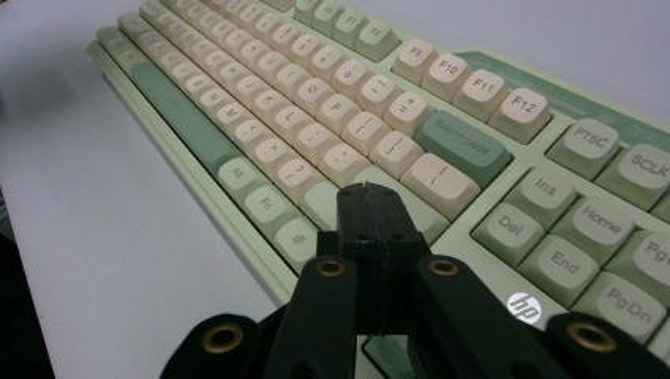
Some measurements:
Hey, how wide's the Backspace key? 0.7 inches wide.
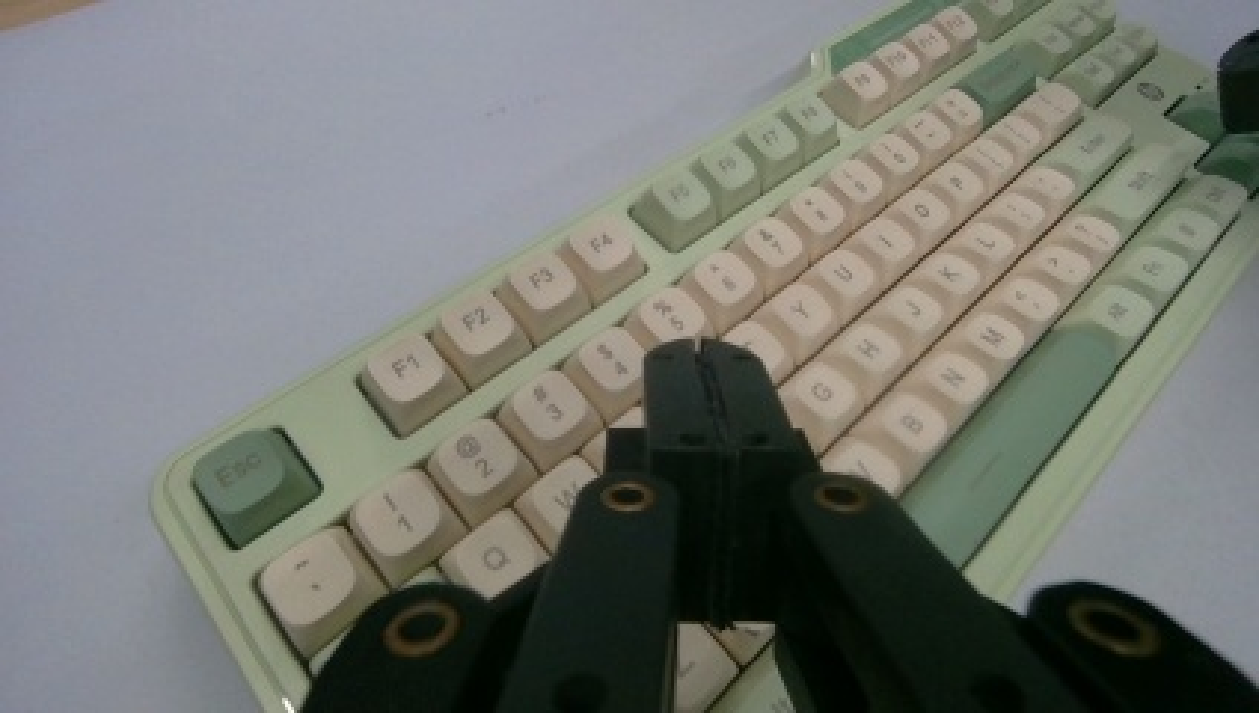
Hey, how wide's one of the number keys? 0.7 inches wide.
